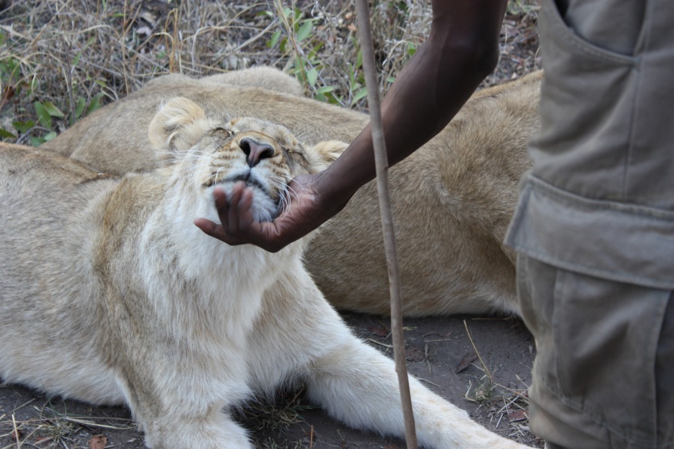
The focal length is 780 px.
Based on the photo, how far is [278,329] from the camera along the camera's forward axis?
3443 mm

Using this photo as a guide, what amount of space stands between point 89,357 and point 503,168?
227cm

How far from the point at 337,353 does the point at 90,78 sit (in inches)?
131

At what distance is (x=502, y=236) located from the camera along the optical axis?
4.06m

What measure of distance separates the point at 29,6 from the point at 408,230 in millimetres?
3993

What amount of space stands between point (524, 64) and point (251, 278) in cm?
383

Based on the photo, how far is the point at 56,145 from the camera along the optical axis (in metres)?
4.80

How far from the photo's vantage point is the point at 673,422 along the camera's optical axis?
5.38 ft

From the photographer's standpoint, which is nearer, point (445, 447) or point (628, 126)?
point (628, 126)

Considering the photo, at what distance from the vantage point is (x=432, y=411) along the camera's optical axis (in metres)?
3.27

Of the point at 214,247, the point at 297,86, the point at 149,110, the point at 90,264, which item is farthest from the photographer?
the point at 297,86

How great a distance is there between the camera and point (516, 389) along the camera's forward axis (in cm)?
371

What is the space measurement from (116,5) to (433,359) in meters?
4.24

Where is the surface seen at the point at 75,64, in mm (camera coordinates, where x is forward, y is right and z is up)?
(5578, -1876, 1144)

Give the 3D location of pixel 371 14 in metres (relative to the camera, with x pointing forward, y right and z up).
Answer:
(5.92, 0.26, 1.60)

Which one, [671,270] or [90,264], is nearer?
[671,270]

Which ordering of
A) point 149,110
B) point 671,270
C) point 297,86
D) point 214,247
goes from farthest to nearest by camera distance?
point 297,86 → point 149,110 → point 214,247 → point 671,270

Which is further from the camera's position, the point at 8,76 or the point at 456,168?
the point at 8,76

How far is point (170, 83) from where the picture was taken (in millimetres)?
4934

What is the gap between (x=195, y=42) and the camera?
5.96 meters

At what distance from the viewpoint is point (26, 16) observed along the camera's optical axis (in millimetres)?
6211

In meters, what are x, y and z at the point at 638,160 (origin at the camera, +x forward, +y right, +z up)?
(1.54, 0.60, 0.13)

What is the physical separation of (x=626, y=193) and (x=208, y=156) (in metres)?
1.63
